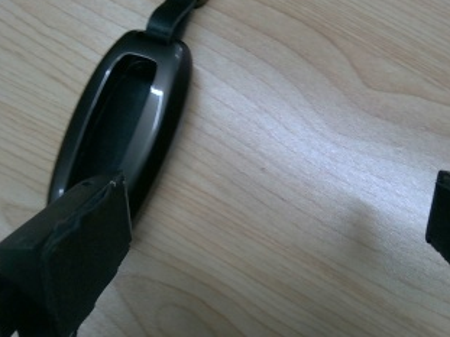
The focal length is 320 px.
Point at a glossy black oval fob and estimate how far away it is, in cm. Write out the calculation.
Position in the image: (125, 119)
Edges: (89, 80), (181, 115)
Span in pixels = √((181 − 89)² + (115 − 80)²) = 98 px
Actual span ≈ 3.7 cm
Depth = focal length × actual span ÷ span in pixels = 320 × 3.7 ÷ 98 = 12.1 cm
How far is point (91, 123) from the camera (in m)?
0.118
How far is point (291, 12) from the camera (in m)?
0.142
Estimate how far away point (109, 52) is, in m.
0.122
